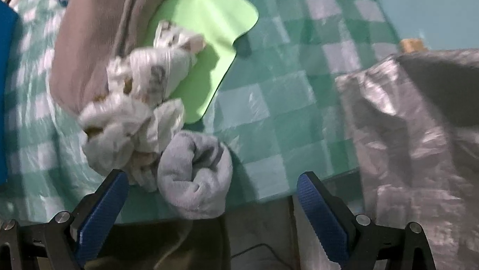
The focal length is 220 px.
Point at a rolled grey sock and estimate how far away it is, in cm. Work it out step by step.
Location: (197, 171)
Endpoints: (157, 168), (230, 184)
Size in pixels = sqrt((230 - 157)^2 + (184 - 168)^2) = 75 px
True size ≈ 4.5 cm
Depth = focal length * true size / size in pixels = 220 * 4.5 / 75 = 13.2 cm
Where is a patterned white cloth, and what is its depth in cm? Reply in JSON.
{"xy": [136, 104], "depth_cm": 14.0}
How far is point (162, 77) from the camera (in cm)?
14.6
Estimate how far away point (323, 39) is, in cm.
17.7
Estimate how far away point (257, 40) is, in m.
0.182
